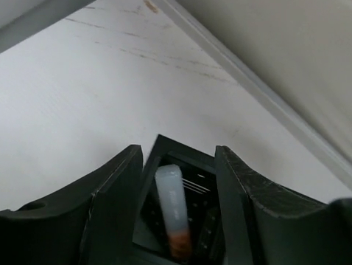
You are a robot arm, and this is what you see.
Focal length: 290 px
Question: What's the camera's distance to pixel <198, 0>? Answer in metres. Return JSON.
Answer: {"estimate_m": 0.50}

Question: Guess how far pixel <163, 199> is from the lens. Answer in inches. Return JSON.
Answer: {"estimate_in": 11}

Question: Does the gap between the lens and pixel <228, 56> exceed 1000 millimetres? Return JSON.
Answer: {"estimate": false}

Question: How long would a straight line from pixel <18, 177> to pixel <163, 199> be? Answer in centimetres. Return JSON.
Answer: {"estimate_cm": 18}

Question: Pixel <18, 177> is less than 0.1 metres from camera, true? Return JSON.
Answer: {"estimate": false}

